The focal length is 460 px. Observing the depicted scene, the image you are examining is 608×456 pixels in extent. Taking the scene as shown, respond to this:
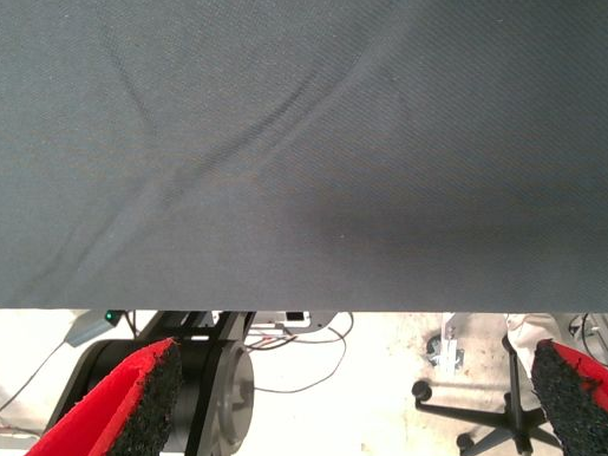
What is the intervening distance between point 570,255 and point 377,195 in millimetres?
71

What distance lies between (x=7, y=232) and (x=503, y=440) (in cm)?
170.5

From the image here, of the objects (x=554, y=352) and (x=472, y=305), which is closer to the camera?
(x=554, y=352)

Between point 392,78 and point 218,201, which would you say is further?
point 218,201

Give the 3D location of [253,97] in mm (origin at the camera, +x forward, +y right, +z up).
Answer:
(132, -14, 37)

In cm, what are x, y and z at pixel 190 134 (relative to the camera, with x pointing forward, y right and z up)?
(14.1, -3.4, 2.8)

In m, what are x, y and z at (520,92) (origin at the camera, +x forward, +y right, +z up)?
(0.124, 0.059, 0.037)

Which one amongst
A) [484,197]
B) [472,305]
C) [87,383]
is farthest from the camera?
[87,383]

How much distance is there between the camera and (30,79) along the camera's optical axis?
135mm

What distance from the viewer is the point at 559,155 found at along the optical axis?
13.3cm

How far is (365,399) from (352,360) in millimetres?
221

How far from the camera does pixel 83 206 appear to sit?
0.160 metres

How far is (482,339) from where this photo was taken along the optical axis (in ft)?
4.519

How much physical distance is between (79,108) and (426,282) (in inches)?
5.03

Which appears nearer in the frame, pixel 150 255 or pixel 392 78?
pixel 392 78

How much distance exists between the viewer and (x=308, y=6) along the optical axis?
0.117m

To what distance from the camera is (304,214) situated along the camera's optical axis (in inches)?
6.03

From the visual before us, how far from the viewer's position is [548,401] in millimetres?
88

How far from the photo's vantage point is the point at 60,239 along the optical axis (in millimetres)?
169

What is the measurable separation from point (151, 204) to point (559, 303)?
0.498ft

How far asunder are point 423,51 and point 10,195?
143 millimetres

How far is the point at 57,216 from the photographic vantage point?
0.163 m

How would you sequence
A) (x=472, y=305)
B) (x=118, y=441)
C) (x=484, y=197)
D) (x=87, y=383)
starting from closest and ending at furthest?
(x=118, y=441) → (x=484, y=197) → (x=472, y=305) → (x=87, y=383)
